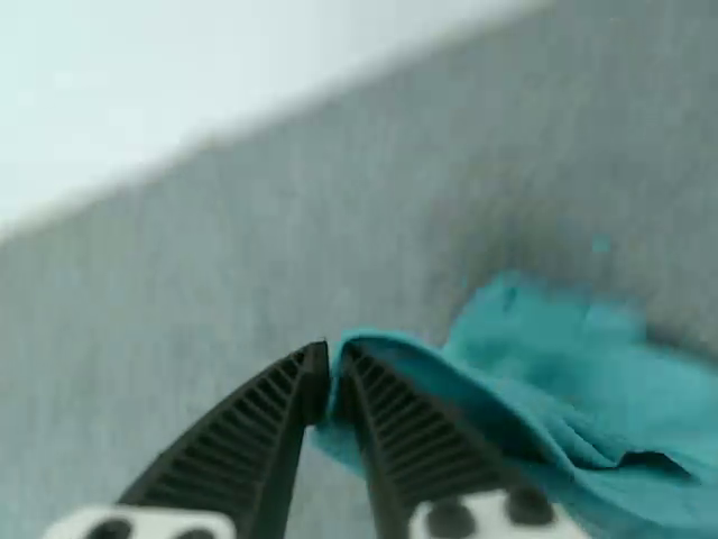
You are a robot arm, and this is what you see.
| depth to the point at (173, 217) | 17.4 in |
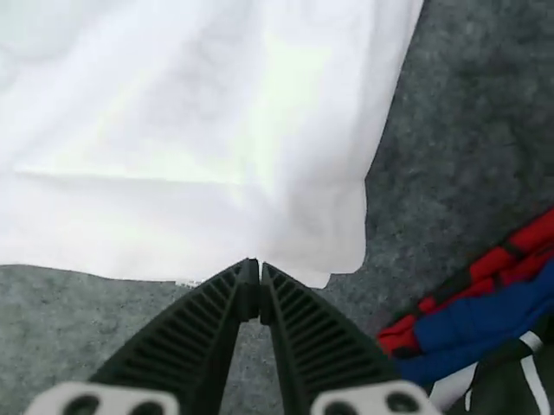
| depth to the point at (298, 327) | 3.9 in |
